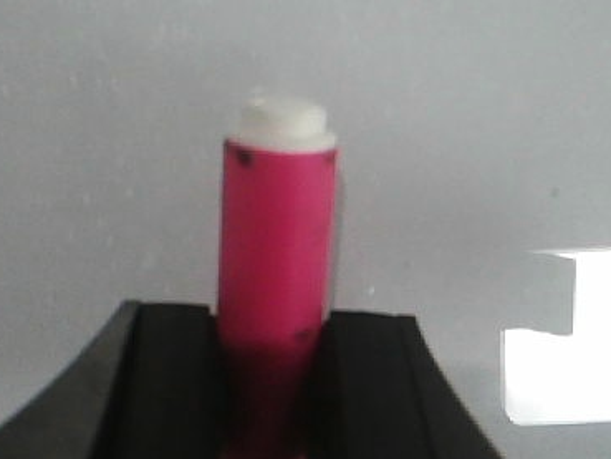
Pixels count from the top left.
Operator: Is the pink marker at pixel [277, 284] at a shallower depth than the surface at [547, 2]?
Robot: Yes
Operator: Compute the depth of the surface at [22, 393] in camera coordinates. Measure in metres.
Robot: About 0.175 metres
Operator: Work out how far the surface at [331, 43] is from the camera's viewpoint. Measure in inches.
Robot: About 6.4 inches
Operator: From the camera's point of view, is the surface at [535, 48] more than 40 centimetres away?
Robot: No
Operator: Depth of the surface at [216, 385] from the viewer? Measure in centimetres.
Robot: About 10.2 centimetres
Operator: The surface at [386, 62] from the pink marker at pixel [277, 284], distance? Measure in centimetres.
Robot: About 7.7 centimetres
